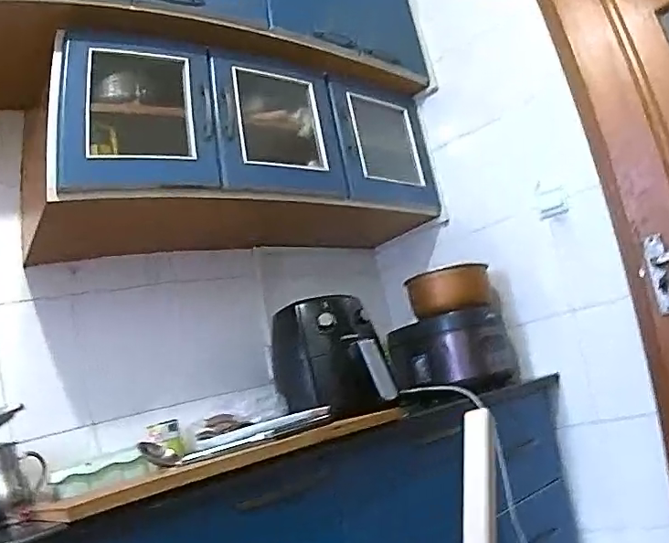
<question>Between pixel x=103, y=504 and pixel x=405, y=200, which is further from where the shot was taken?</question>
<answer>pixel x=405, y=200</answer>
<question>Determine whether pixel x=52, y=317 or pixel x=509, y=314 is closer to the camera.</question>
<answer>pixel x=52, y=317</answer>
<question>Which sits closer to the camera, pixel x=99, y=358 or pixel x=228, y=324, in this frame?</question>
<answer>pixel x=99, y=358</answer>
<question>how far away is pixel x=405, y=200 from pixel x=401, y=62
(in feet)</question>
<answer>1.5</answer>
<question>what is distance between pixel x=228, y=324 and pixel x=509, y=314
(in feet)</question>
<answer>2.5</answer>
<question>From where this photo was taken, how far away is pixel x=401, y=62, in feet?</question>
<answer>5.3</answer>
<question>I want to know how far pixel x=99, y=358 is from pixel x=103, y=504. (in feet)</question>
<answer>2.2</answer>
